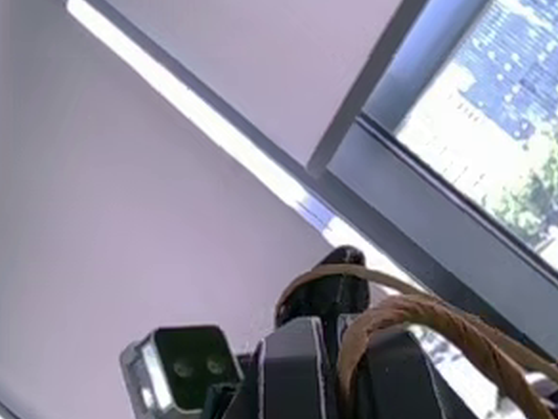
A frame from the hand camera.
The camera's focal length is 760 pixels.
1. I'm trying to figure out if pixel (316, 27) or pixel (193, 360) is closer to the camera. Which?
pixel (193, 360)
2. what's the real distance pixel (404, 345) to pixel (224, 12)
approximately 1.060 m
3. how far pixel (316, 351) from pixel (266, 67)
approximately 1.039 m
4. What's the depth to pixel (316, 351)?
approximately 0.084 m
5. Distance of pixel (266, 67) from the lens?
approximately 1.100 m
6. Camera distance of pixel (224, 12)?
approximately 1.098 m
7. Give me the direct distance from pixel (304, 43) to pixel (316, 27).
approximately 0.029 m
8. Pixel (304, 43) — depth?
approximately 1.048 m
